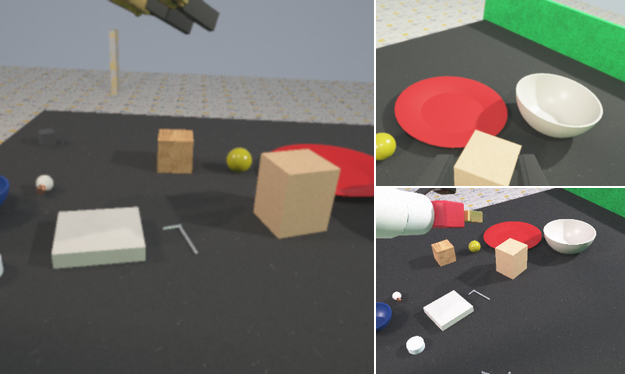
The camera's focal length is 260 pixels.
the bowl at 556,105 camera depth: 601 mm
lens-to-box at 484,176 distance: 311 mm
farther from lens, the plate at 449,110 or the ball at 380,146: The plate
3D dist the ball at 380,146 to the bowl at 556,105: 383 mm
